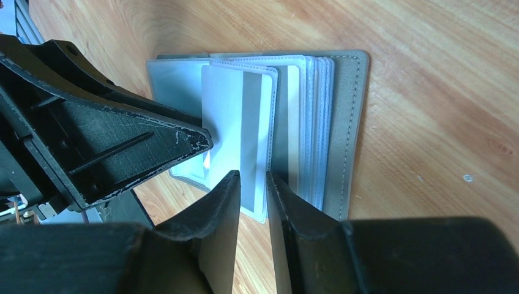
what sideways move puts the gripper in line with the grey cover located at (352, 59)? 5.0 centimeters to the right
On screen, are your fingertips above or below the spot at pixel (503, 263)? above
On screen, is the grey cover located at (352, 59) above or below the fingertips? above
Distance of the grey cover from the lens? about 12.2 centimeters
